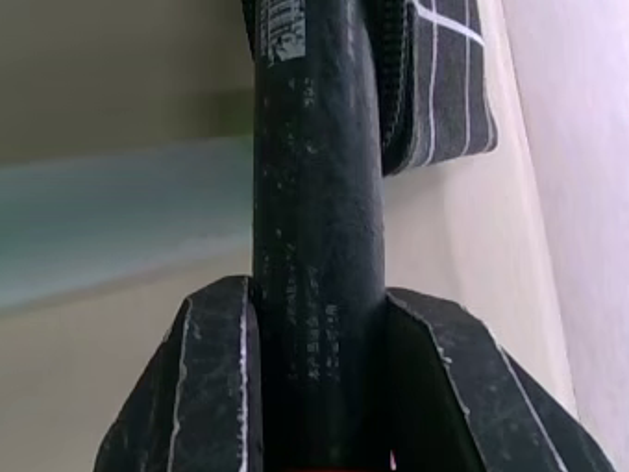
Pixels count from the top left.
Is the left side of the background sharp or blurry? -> Blurry
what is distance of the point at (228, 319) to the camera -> around 8.1 cm
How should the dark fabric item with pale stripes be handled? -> Grip it gently by the cloth and avoid snagging its zip or edges.
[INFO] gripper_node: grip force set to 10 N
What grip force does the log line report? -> 10 N
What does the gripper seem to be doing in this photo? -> It seems to be holding or moving a black cylindrical object with printing on it.
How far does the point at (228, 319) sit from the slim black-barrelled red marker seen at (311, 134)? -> around 2.8 cm
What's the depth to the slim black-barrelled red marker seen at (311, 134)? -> around 9.5 cm
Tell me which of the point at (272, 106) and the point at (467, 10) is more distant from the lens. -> the point at (467, 10)
